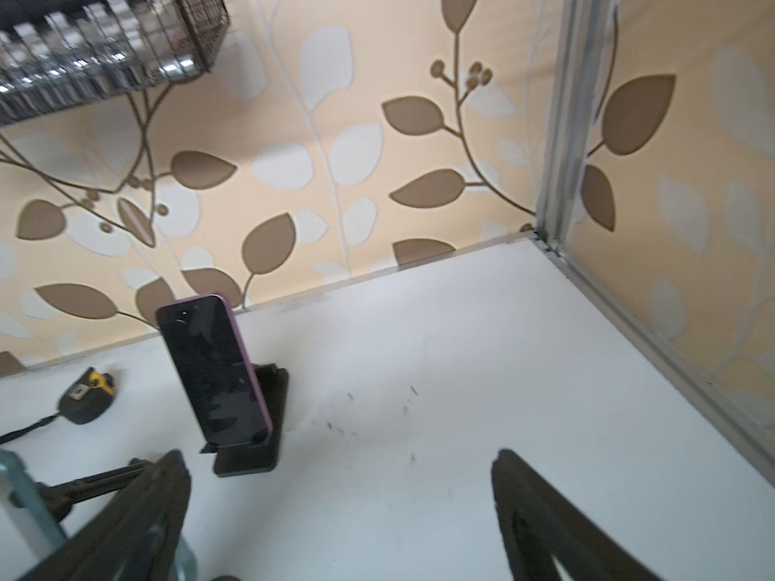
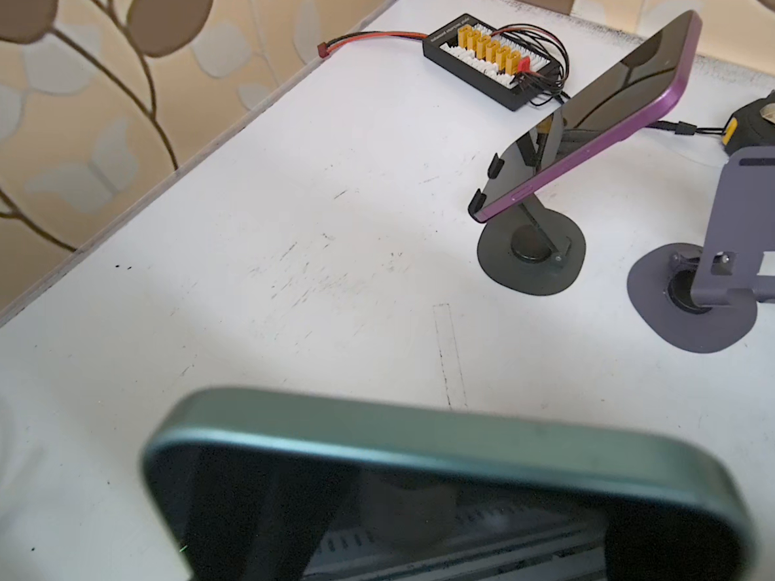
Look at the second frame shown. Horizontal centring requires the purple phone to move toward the left.
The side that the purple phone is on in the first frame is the left.
